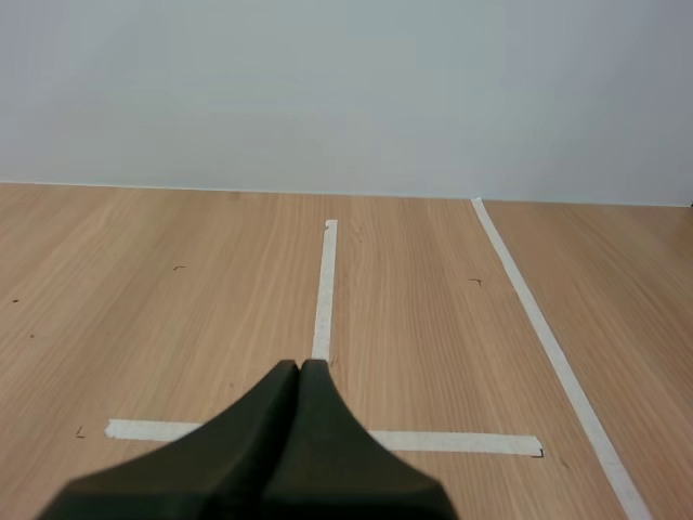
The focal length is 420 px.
[request] Distance from the spot at <414, 183> to the spot at <455, 442>? Roughly is fine.
[reply] Around 0.30 meters.
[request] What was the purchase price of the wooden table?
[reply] The price of the table cannot be determined from the photo.
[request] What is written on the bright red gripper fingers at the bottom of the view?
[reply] The gripper fingers are black, with no visible writing.
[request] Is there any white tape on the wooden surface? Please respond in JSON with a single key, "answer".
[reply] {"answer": "yes"}
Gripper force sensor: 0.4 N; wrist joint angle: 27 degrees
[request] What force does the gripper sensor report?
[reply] 0.4 N
